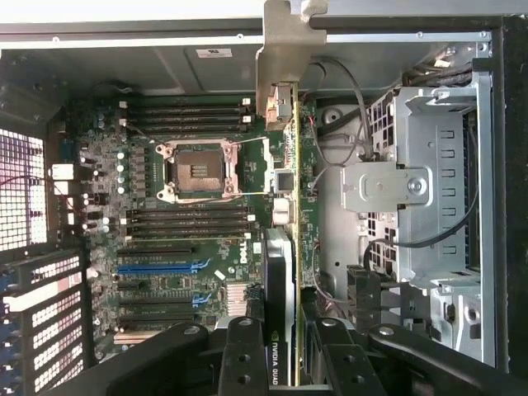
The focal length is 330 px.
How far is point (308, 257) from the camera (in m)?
0.399
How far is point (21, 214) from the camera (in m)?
0.318
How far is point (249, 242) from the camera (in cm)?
39.6
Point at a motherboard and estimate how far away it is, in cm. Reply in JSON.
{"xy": [186, 181], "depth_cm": 39.1}
